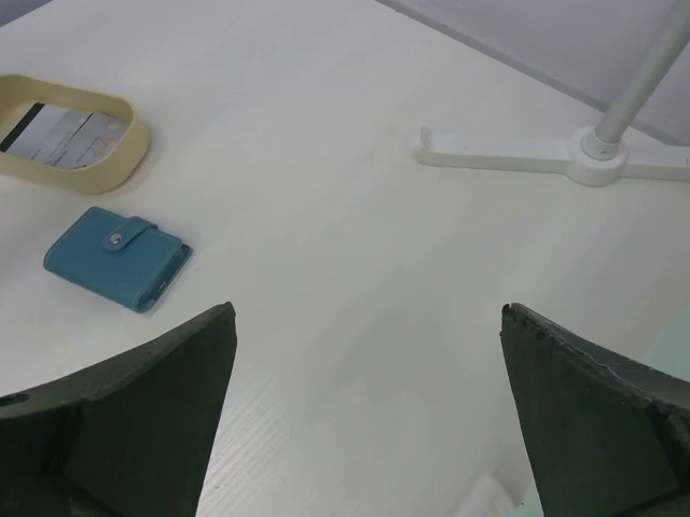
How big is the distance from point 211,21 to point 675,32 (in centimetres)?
52.6

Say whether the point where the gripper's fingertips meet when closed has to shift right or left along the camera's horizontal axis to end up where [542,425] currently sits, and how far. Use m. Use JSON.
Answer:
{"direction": "right", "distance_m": 0.041}

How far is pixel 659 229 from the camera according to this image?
422 millimetres

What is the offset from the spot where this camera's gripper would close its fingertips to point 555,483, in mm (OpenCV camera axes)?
(41, 34, -46)

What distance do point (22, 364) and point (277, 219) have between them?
24.5 cm

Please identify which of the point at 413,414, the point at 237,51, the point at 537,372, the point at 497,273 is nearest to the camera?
the point at 537,372

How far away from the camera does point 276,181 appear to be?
47.7 cm

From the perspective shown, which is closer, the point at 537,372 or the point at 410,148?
the point at 537,372

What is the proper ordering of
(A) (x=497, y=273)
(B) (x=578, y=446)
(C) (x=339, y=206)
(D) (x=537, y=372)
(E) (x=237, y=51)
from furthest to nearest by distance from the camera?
(E) (x=237, y=51), (C) (x=339, y=206), (A) (x=497, y=273), (D) (x=537, y=372), (B) (x=578, y=446)

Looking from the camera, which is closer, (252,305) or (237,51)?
(252,305)

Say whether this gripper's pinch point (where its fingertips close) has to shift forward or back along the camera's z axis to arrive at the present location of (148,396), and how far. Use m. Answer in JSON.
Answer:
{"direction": "back", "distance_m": 0.056}

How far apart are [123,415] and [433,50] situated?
0.58m

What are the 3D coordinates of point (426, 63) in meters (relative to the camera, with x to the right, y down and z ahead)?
(0.098, -0.235, 0.555)

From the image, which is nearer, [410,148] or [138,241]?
[138,241]

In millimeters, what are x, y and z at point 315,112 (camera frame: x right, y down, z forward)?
(-32, -163, 522)

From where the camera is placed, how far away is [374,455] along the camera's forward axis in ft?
1.13

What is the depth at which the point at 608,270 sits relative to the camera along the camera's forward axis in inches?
15.92

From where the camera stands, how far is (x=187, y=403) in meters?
0.11

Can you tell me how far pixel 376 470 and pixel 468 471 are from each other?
67mm

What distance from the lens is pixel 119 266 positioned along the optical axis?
16.35 inches

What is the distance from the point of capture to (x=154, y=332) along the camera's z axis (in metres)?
0.41

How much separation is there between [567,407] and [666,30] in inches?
14.24

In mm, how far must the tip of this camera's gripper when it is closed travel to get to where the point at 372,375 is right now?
238

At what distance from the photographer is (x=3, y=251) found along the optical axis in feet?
1.49

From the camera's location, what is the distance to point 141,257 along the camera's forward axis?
418 millimetres

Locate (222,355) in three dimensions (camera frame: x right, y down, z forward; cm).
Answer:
(-3.5, 2.8, 13.7)
